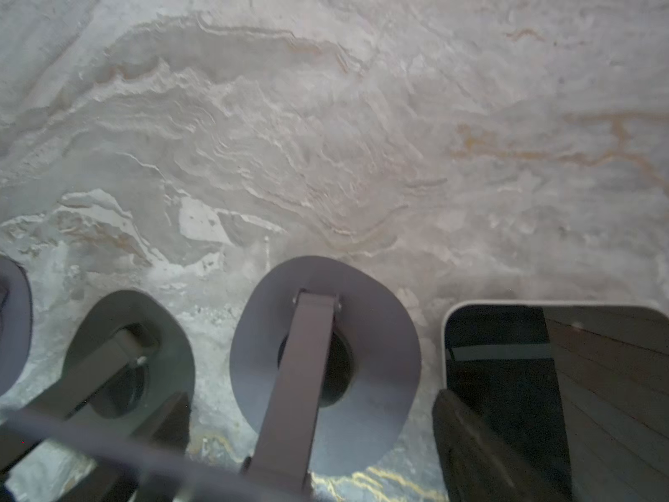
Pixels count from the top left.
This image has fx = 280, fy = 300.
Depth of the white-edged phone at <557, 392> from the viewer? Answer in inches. 4.1 inches
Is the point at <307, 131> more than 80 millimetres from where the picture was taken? Yes
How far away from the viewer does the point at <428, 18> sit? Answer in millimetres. 135 millimetres
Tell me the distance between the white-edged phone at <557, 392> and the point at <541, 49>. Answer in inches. 5.0 inches
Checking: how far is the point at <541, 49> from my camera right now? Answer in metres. 0.125 metres
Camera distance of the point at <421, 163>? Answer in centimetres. 12.8 centimetres
